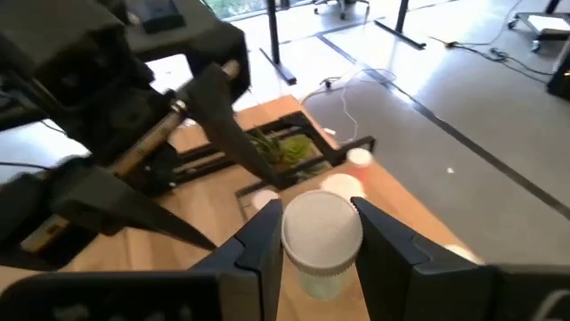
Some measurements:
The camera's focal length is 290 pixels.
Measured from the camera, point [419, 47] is 279.1 centimeters away.
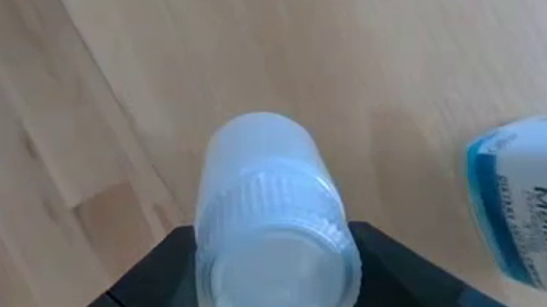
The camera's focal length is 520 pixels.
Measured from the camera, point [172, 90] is 15.9 centimeters away.
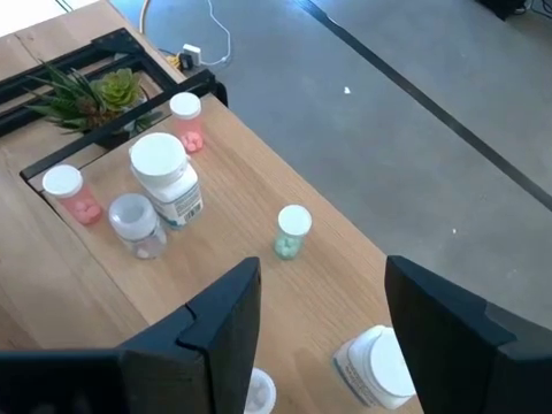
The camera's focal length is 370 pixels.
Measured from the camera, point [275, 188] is 37.7 centimeters away.
